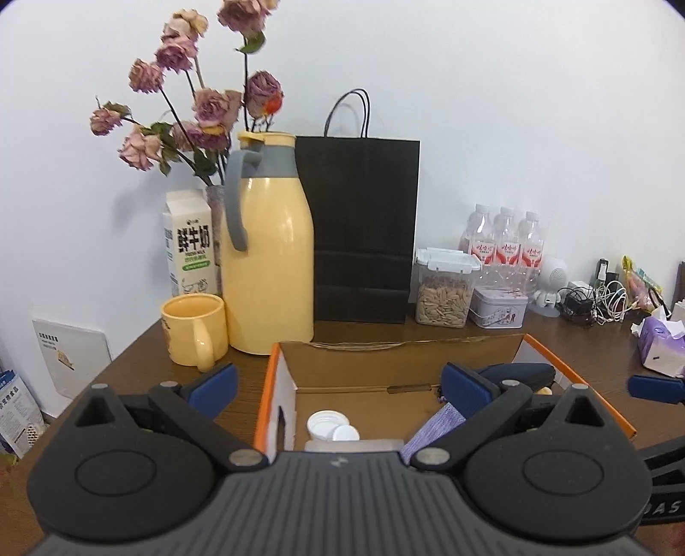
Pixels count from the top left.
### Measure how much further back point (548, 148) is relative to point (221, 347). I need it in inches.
5.6 inches

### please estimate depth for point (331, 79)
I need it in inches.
21.7 inches

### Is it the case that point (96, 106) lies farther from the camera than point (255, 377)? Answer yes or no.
Yes

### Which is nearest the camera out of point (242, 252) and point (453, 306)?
Point (242, 252)

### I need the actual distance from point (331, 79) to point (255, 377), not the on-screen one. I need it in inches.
22.4 inches

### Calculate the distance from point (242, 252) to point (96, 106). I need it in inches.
27.0 inches

